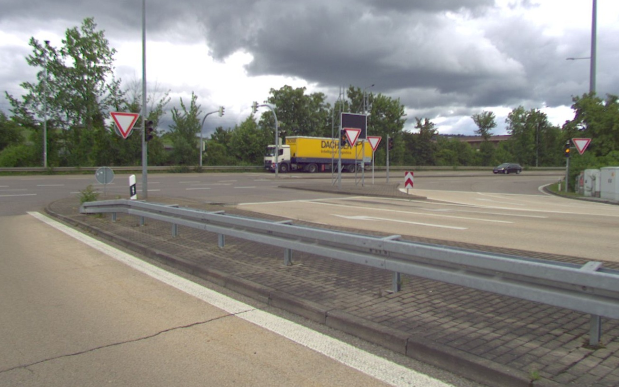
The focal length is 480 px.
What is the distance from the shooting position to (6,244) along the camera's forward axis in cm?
963

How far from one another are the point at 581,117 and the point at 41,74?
46056 millimetres

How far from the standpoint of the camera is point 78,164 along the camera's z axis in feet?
148

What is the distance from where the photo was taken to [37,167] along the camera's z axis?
142ft

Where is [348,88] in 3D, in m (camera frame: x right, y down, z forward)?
(5.26, -13.78, 63.46)

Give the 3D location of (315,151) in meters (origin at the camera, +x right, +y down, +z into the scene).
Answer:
(0.72, -4.75, 54.95)

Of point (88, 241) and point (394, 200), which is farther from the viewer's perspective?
point (394, 200)

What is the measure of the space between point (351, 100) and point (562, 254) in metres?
57.9

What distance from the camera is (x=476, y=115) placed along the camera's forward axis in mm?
78847

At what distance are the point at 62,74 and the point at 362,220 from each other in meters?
41.1

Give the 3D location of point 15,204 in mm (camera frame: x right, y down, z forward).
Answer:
(-11149, 420, 18097)

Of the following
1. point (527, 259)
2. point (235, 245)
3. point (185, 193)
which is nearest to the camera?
point (527, 259)

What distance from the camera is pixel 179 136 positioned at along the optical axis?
166 feet

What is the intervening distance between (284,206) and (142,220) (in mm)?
7172

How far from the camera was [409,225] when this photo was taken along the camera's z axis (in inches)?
471

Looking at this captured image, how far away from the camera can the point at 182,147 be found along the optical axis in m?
49.9

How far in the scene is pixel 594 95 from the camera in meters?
34.5

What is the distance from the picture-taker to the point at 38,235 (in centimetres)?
1075

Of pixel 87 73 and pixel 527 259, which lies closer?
pixel 527 259

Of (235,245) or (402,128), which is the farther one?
(402,128)

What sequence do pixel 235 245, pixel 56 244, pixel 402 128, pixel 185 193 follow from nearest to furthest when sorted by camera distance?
pixel 235 245, pixel 56 244, pixel 185 193, pixel 402 128

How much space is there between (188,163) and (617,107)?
3914 centimetres

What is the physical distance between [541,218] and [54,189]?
80.1 ft
